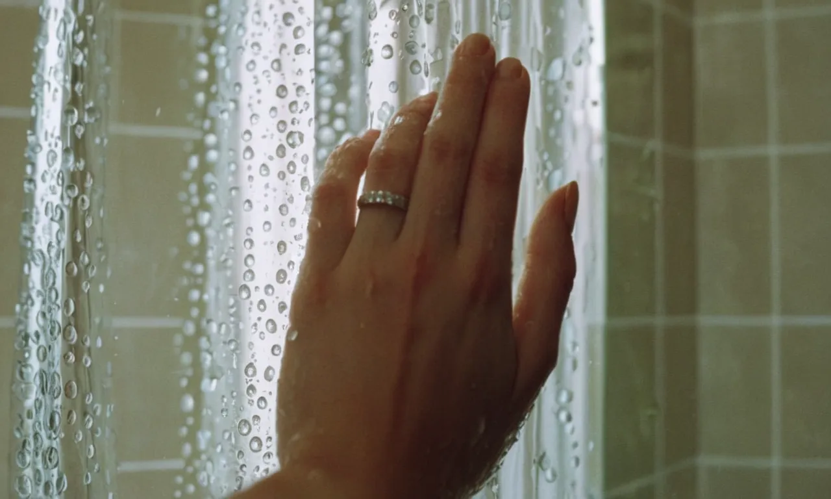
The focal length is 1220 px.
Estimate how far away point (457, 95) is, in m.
0.460
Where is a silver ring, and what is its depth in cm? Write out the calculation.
Location: (383, 199)
Endpoints: (358, 198), (409, 201)
Size in the image = sqrt((409 - 358)^2 + (201 - 198)^2) = 51 px
True size: about 1.9 cm
Depth = focal length * true size / size in the image = 1220 * 1.9 / 51 = 45.5 cm
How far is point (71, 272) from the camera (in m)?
0.556
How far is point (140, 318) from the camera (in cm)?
54.1
